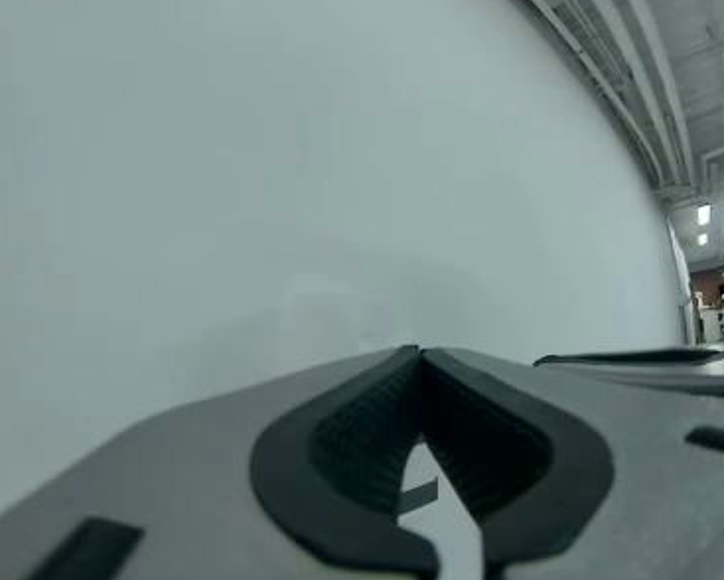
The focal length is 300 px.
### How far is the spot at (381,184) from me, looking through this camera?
350 mm.

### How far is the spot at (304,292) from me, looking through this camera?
295 mm.

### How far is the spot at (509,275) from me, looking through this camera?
481 mm.

